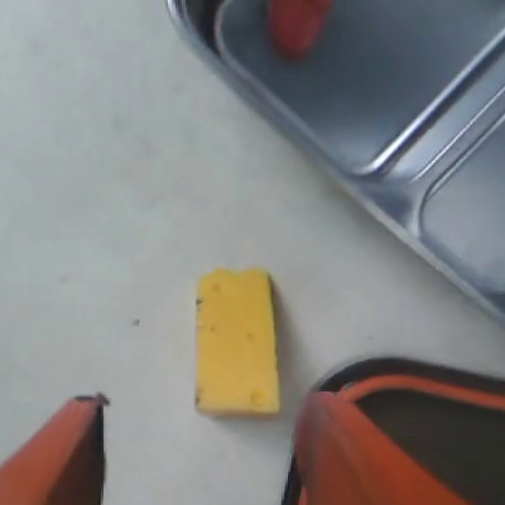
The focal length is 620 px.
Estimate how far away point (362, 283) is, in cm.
28.1
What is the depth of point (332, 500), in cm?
9.6
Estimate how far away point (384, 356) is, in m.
0.283
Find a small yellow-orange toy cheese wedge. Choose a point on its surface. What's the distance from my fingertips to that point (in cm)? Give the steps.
Where the fingertips would meet: pixel (208, 440), depth ≈ 12.0 cm
Small yellow-orange toy cheese wedge: pixel (236, 360), depth ≈ 25.4 cm
Forward = object depth − fingertip depth = 25.4 − 12.0 = 13.4 cm
Right of the fingertips ≈ 1.1 cm
Down from the fingertips ≈ 0.3 cm
Distance = √(forward² + right² + down²) = √(13.4² + 1.1² + 0.3²) = 13.4 cm
